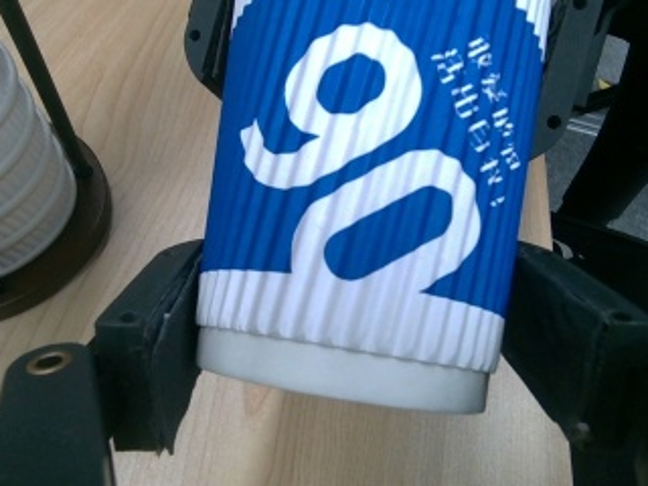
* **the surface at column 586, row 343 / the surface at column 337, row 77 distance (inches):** 2
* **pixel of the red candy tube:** Red candy tube not found.
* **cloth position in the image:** Cloth not visible.
